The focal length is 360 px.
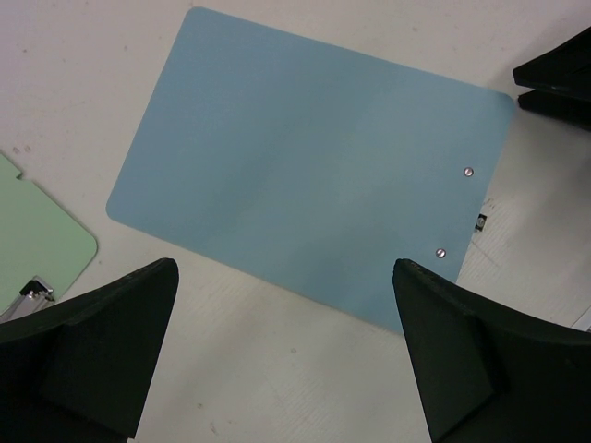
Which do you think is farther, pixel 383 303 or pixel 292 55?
pixel 292 55

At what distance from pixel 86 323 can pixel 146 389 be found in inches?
1.84

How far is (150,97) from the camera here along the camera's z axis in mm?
335

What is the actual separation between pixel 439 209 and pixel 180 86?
0.850 ft

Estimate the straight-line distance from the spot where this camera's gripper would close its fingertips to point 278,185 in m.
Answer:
0.18

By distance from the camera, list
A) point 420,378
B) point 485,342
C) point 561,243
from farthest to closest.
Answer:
point 561,243
point 420,378
point 485,342

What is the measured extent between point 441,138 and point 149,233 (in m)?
0.27

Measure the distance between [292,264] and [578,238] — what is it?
24.1 cm

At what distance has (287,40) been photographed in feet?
1.09

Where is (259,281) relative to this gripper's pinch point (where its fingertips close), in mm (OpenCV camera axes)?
(-27, 32, 162)

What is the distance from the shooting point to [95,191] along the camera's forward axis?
32.9 centimetres

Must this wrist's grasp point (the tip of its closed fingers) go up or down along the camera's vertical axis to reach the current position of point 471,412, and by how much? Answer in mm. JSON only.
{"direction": "down", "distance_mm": 28}

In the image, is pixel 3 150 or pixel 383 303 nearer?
pixel 383 303

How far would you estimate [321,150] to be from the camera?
0.32 m

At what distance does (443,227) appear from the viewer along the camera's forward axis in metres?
0.31

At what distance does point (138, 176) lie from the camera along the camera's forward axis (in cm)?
32.8

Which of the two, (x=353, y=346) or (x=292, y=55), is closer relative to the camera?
(x=353, y=346)

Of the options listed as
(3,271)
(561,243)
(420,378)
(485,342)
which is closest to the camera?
(485,342)

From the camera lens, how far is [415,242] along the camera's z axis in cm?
30.7

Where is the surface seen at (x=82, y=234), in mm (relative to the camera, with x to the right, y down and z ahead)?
(-195, 8, 324)

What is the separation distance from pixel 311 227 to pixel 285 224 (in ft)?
0.07

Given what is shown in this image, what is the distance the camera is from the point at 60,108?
1.113 ft

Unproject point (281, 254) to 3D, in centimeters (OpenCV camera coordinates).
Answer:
(-1.4, 2.4, 31.3)

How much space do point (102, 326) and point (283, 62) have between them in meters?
0.30

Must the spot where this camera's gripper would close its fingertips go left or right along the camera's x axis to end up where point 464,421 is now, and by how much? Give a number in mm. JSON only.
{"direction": "right", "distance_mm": 47}

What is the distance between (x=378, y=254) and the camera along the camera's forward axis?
30.8 cm

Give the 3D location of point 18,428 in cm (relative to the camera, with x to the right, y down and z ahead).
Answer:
(-5.4, 3.9, 6.9)
